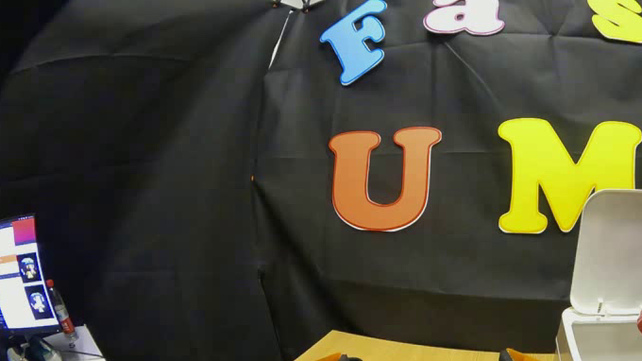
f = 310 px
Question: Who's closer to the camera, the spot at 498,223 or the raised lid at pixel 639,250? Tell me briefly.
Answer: the raised lid at pixel 639,250

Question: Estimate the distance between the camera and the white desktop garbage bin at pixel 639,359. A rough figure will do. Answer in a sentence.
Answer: It's 6 in away.

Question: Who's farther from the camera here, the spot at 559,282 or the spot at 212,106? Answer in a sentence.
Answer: That's the spot at 212,106.

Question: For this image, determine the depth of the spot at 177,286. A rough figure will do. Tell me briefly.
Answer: Estimated at 29 in.

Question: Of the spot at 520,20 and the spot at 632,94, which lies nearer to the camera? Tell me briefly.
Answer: the spot at 632,94

